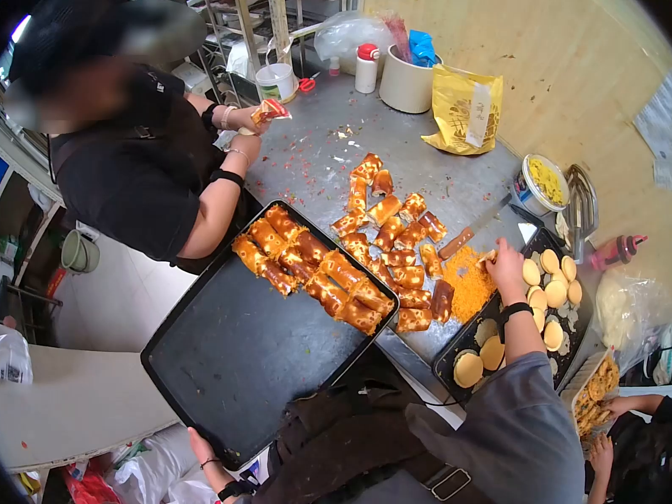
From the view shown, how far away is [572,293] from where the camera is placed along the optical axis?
22.39 inches

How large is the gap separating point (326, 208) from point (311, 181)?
94 millimetres

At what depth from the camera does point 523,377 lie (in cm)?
27.5

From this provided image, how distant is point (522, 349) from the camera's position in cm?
36.0

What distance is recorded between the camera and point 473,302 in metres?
0.555

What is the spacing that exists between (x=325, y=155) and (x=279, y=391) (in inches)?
25.15

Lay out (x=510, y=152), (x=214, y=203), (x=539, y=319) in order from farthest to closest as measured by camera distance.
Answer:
(x=510, y=152), (x=539, y=319), (x=214, y=203)

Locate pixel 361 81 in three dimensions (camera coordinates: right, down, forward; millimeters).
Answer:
(90, -603, 768)

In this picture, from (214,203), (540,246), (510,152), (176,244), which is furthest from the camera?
(510,152)

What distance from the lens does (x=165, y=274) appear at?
56.86 inches

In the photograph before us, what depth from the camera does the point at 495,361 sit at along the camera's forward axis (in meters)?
0.478

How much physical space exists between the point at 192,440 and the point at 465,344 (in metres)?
0.685

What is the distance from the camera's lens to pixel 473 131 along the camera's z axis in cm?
61.6

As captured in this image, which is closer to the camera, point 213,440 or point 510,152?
point 213,440

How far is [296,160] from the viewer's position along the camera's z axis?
714 mm

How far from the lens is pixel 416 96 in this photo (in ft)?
2.390

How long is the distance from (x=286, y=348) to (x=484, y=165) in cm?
80.4

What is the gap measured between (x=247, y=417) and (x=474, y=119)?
95.6 centimetres

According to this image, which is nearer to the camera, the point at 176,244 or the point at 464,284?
the point at 176,244

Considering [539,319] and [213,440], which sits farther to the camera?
[539,319]

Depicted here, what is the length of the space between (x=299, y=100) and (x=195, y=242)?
66.4cm

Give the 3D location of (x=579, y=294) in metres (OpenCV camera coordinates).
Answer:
(0.810, 0.133, 0.568)

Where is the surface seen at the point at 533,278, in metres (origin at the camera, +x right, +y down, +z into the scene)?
(0.565, 0.070, 0.584)
